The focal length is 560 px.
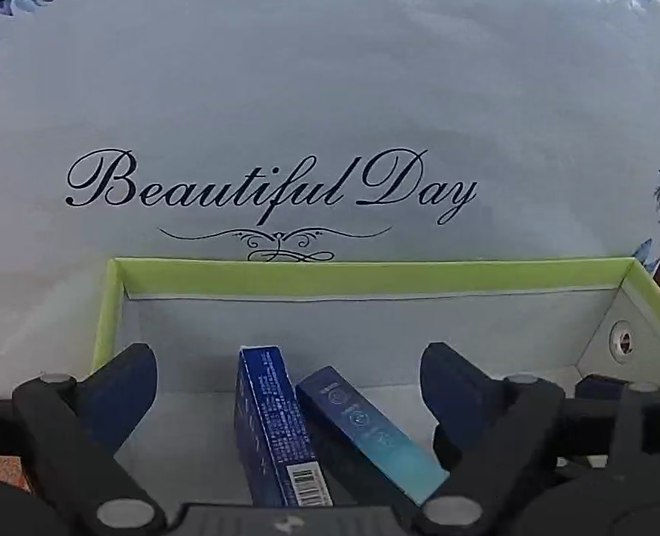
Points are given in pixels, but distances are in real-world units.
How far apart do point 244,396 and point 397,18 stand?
0.548 ft

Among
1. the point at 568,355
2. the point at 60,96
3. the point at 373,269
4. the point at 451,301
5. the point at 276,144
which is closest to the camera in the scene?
the point at 60,96

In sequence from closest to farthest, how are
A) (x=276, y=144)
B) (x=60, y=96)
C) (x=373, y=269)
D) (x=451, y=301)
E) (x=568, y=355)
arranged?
(x=60, y=96) < (x=276, y=144) < (x=373, y=269) < (x=451, y=301) < (x=568, y=355)

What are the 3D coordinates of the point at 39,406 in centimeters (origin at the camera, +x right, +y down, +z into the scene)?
(-5.0, 2.5, 8.5)

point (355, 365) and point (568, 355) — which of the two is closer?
point (355, 365)

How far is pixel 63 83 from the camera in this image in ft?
0.569

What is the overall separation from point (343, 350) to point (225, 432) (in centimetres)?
7.3

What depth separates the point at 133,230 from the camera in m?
0.217

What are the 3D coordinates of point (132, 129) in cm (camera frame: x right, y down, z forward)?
(-7.3, -5.0, 19.1)

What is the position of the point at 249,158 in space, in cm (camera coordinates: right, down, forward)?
(-3.1, -4.2, 20.9)

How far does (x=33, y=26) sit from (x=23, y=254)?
100mm

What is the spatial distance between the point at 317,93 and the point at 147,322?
12.9cm

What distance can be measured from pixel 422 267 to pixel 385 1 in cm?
12.1

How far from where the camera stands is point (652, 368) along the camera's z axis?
26.5 cm

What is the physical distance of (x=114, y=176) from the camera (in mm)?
201

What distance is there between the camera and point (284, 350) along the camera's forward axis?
266 mm

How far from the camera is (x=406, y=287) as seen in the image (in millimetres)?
259

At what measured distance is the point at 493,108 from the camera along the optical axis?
0.715 ft

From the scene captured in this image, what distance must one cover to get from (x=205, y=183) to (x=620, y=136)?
19.7cm

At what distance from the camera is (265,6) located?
17.5 centimetres

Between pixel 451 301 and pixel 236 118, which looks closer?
pixel 236 118

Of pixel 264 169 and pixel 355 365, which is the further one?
pixel 355 365

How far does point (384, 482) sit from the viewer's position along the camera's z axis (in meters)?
0.220
